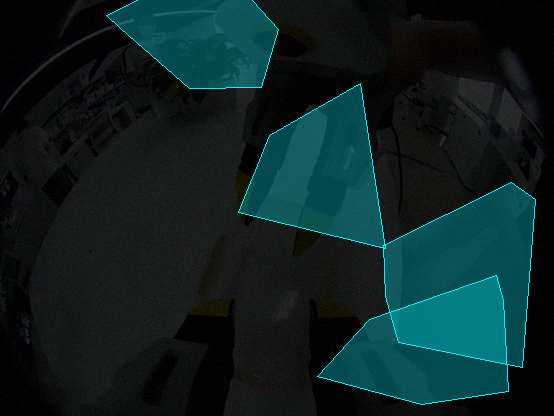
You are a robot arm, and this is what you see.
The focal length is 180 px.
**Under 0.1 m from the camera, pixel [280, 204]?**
No

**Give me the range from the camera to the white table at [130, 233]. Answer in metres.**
About 0.279 m

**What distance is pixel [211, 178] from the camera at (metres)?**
About 0.339 m

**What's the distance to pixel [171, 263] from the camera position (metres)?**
About 0.240 m

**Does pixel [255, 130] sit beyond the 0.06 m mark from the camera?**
Yes

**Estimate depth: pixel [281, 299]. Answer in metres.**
About 0.206 m

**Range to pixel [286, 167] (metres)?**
About 0.340 m

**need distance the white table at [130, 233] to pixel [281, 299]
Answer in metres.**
About 0.309 m

